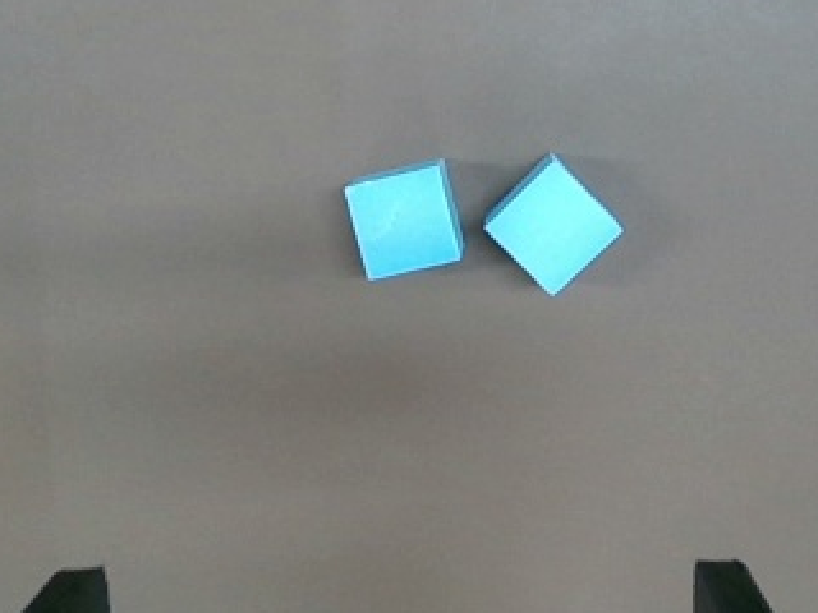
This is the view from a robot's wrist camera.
gripper aim correction toward the light blue block located at column 550, row 223 ... Right: 6 centimeters, up: 1 centimeter
the light blue block located at column 550, row 223 approach depth from the fingertips ... 45 centimeters
